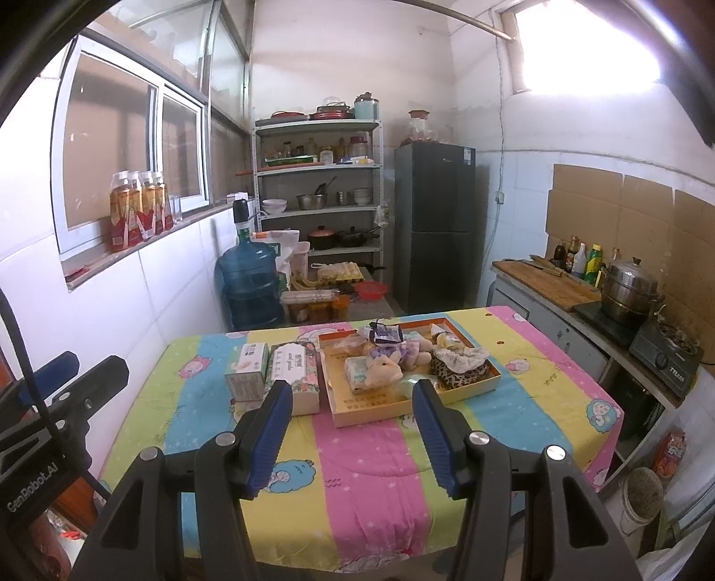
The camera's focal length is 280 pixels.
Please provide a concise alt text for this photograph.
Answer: A robotic gripper faces a table with a colourful striped cloth in a kitchen.
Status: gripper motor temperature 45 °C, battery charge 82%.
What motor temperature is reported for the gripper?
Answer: 45 °C.
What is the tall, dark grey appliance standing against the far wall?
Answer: A refrigerator.
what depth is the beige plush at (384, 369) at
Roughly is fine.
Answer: 17 inches
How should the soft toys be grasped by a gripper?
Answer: Gently, with light pressure.
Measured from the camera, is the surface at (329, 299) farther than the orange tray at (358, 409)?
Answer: yes
